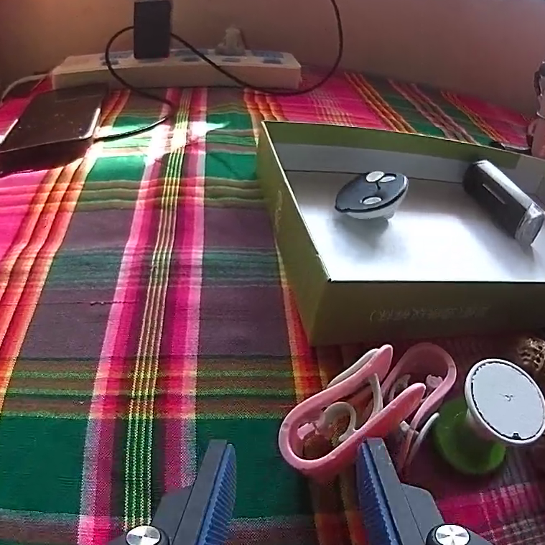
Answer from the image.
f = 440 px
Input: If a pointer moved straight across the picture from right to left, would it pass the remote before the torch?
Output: No
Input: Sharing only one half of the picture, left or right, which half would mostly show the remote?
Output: Right
